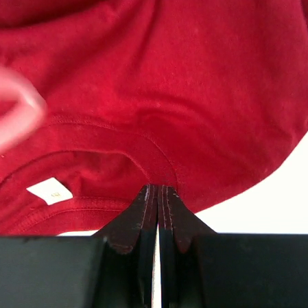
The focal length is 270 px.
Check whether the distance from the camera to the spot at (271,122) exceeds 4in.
Yes
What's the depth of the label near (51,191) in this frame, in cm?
21.2cm
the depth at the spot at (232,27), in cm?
17.0cm
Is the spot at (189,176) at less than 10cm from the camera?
No
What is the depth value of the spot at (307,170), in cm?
20.4cm
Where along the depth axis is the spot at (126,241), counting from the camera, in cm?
7.2cm
